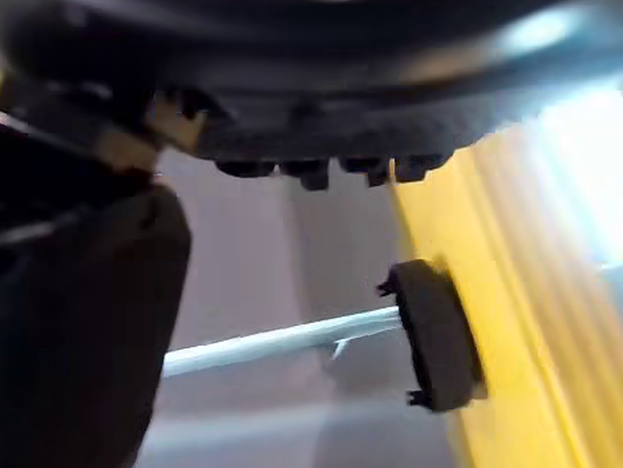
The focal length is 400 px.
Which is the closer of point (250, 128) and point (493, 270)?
point (250, 128)

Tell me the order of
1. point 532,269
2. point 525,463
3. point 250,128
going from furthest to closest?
point 525,463, point 532,269, point 250,128

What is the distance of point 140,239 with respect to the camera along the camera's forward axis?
0.187 feet

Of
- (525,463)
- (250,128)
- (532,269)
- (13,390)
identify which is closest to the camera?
(13,390)

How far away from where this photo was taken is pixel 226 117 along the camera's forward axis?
0.063m

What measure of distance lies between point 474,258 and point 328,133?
202mm

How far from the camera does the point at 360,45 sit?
0.162 ft

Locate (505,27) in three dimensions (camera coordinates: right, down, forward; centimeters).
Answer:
(2.3, -2.4, 5.0)

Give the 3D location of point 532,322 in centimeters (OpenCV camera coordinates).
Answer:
(10.6, 4.3, 20.0)

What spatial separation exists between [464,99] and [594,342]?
0.187 m

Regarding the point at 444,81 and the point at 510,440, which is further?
the point at 510,440

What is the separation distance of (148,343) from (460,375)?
29.1 centimetres

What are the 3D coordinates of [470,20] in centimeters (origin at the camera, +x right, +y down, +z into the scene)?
(1.8, -2.5, 4.8)

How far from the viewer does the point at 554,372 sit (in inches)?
7.61

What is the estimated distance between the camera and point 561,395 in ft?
0.620

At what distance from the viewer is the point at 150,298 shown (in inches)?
2.42

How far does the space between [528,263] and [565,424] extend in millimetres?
75

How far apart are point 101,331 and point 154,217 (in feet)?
0.058

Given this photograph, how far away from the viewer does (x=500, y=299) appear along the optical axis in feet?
0.738

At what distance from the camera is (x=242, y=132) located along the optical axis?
0.070 m

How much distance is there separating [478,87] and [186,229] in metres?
0.050

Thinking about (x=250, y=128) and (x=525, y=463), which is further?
(x=525, y=463)

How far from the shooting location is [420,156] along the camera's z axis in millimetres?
90
